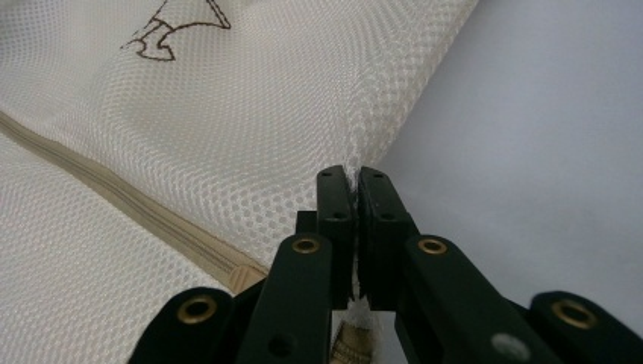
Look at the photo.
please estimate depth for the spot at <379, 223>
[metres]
0.077 metres
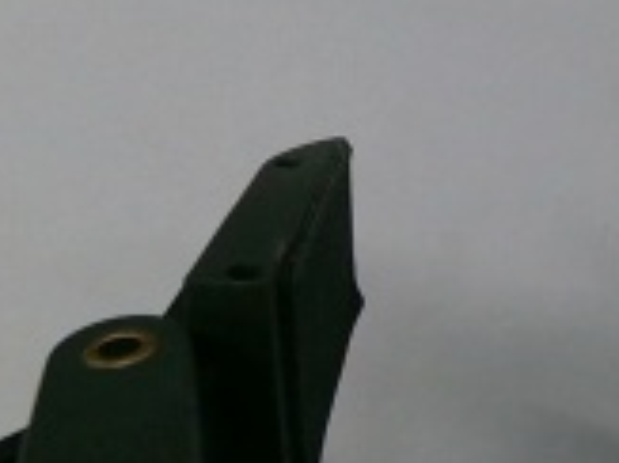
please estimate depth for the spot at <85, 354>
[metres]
0.074 metres
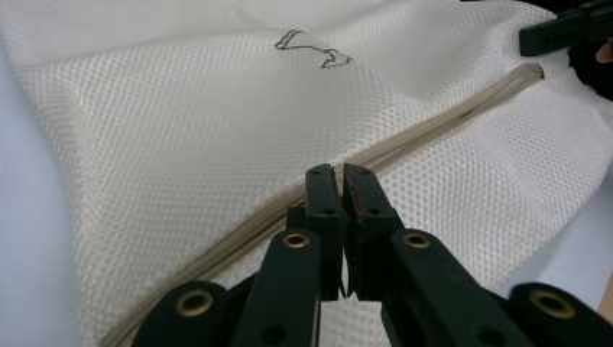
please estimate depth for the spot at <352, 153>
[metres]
0.168 metres
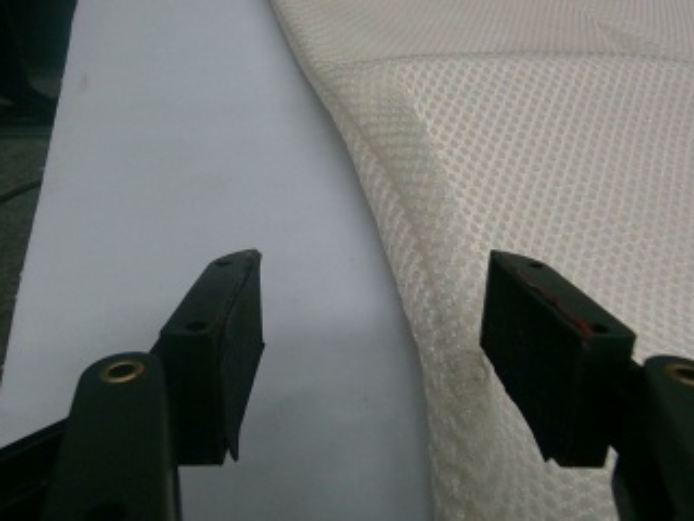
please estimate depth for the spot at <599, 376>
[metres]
0.069 metres
